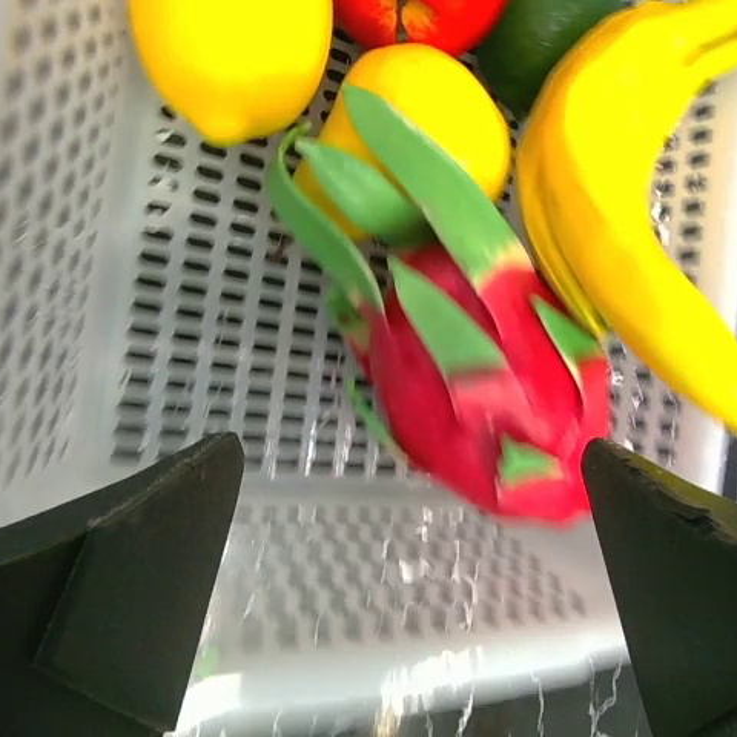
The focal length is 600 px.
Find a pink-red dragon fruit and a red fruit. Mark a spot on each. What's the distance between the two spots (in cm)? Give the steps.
Pink-red dragon fruit: pixel (490, 384), depth ≈ 19.9 cm
Red fruit: pixel (450, 26), depth ≈ 22.5 cm
Difference across the image ≈ 13.6 cm
Depth difference = 22.5 − 19.9 = 2.6 cm
Distance = √(difference across the image² + depth difference²) = √(13.6² + 2.6²) = 13.8 cm
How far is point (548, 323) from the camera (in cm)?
20.8
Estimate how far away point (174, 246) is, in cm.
23.3
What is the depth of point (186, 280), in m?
0.236
